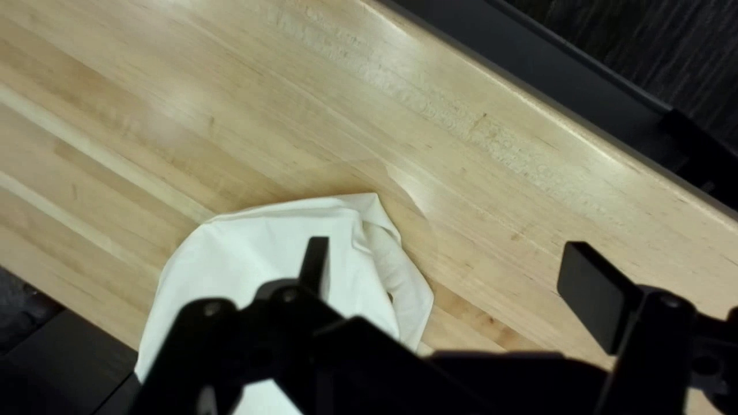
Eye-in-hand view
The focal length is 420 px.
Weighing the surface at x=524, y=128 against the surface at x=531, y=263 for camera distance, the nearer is the surface at x=524, y=128.
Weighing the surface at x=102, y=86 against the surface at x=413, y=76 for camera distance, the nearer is the surface at x=413, y=76.
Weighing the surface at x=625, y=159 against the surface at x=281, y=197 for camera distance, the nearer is the surface at x=625, y=159.
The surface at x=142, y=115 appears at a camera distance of 16in.
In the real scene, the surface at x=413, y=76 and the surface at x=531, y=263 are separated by 7in, point to point.
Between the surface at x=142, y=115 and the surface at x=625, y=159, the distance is 17in.
